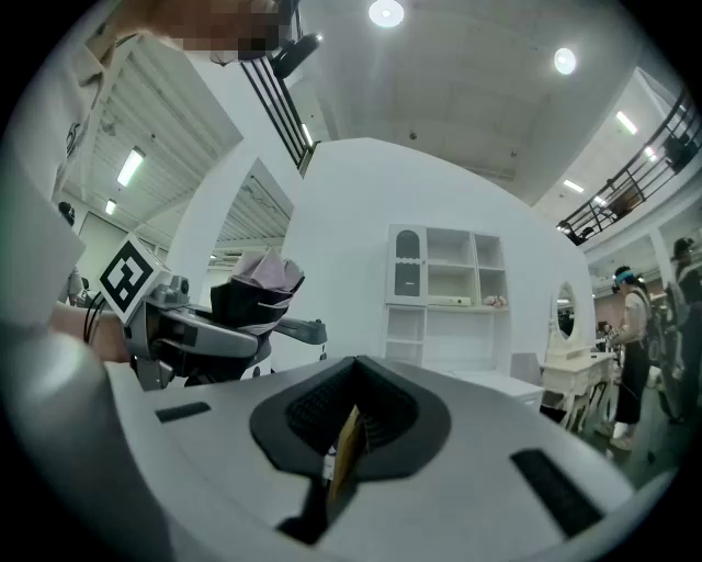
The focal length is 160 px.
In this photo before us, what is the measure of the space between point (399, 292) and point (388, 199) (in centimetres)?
106.3

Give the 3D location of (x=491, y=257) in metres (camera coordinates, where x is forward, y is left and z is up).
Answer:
(1.173, -1.172, 0.174)

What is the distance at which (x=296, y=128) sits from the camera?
5.942 feet

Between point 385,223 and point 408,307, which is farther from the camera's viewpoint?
point 385,223

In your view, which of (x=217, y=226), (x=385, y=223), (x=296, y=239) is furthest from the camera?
(x=296, y=239)

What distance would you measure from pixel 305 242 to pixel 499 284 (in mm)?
1833

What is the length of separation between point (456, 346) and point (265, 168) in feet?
7.62

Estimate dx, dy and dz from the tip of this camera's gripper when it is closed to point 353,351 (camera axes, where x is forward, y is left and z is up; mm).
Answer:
(1206, 3, -567)

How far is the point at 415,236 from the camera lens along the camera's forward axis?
3.963 ft

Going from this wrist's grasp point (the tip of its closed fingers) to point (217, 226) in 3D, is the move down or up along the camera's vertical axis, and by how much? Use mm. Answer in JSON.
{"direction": "up", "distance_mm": 408}

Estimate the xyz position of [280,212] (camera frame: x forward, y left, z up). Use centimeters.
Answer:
(234.9, 116.1, 101.7)

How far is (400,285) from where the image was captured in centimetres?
112.9

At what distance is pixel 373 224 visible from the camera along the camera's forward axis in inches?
62.22

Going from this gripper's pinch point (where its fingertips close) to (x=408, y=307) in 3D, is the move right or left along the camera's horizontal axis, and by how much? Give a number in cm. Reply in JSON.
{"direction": "right", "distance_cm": 38.2}

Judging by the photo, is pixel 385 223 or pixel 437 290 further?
pixel 385 223

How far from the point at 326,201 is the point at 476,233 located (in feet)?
5.10

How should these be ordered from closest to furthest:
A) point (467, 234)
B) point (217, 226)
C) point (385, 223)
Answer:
point (217, 226) → point (467, 234) → point (385, 223)

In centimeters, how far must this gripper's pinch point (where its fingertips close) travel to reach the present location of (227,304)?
13.7

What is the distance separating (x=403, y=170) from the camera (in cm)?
171.5

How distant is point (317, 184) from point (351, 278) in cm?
132.7

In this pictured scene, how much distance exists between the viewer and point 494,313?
1143 mm

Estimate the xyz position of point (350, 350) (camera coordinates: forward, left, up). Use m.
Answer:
(1.318, 0.037, -0.613)

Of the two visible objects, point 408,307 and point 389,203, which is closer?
point 408,307

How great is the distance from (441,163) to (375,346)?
2208 mm

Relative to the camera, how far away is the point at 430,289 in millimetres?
1301

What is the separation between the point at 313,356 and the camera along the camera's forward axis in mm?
869

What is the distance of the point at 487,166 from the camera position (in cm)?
295.2
